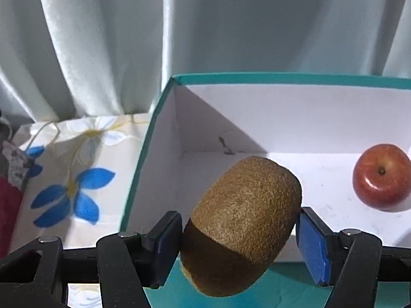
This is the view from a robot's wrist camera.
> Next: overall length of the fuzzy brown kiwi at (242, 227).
~6.0 cm
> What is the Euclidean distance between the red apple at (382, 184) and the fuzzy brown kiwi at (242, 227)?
~24.3 cm
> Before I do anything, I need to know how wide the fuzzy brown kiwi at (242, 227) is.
~3.8 cm
